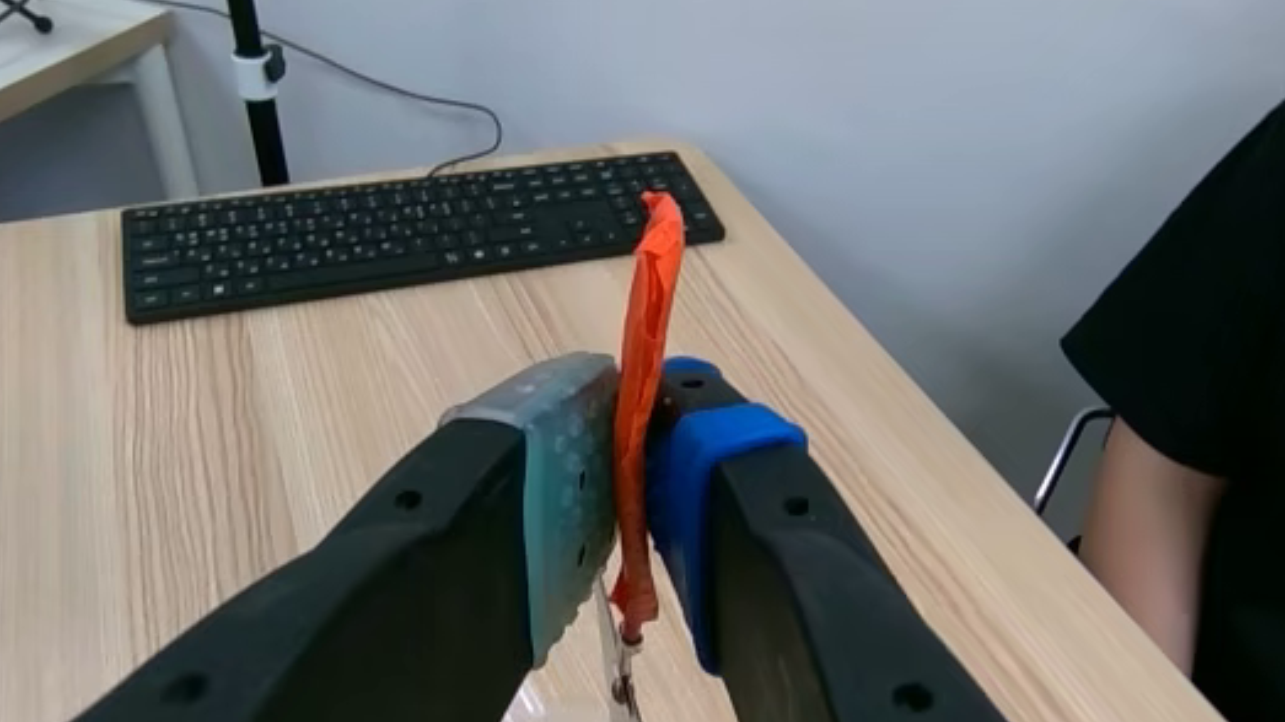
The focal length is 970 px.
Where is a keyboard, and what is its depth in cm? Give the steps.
Position in the image: (210, 256)
Edge pixels: (123, 267), (700, 195)
Span in the image = sqrt((700 - 123)^2 + (267 - 195)^2) = 581 px
Physical span ≈ 41.1 cm
Distance = focal length * physical span / span in the image = 970 * 41.1 / 581 = 68.6 cm
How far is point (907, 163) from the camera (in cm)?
84.0
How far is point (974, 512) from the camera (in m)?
0.578
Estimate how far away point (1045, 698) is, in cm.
48.7
